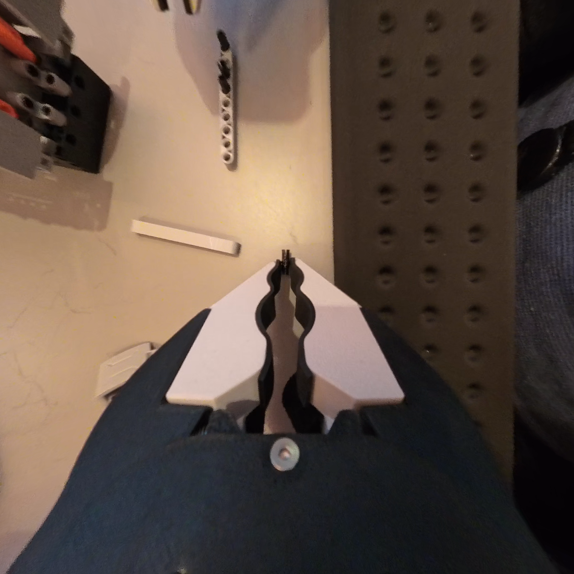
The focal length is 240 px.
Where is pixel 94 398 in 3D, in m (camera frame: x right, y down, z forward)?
(-0.137, 0.080, 0.171)

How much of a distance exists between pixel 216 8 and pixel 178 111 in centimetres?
6.7

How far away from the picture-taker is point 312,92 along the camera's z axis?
151 mm

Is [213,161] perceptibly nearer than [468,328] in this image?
No

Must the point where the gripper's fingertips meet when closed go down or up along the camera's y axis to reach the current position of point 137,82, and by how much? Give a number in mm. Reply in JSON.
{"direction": "up", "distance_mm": 119}

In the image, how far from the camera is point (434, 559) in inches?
1.47

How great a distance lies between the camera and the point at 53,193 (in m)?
0.17

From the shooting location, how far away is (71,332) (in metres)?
0.17

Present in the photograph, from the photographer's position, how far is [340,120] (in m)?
0.14

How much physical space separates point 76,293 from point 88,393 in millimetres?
72

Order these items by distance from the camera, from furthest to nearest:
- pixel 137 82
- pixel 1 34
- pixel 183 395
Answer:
pixel 137 82 → pixel 1 34 → pixel 183 395

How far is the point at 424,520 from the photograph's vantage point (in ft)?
0.13

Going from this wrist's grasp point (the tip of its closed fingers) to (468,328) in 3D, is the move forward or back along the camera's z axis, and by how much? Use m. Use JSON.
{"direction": "back", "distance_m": 0.020}

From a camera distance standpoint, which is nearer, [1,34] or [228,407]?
[228,407]

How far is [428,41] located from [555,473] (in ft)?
0.91

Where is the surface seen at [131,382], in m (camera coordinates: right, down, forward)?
(-0.044, 0.027, 0.067)

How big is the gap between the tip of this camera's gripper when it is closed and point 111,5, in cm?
20.2

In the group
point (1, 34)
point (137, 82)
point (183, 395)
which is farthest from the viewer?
point (137, 82)

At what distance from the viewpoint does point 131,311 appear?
6.56 inches

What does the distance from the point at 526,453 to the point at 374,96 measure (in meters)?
0.26

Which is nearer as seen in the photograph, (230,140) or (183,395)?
(183,395)

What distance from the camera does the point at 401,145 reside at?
5.11 inches

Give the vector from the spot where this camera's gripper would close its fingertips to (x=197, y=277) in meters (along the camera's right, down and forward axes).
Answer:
(-0.061, 0.009, 0.011)

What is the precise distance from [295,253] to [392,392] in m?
0.11

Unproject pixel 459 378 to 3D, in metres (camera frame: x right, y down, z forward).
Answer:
(0.095, 0.051, 0.133)

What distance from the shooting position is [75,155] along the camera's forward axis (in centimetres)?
14.5

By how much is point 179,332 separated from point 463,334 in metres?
0.14
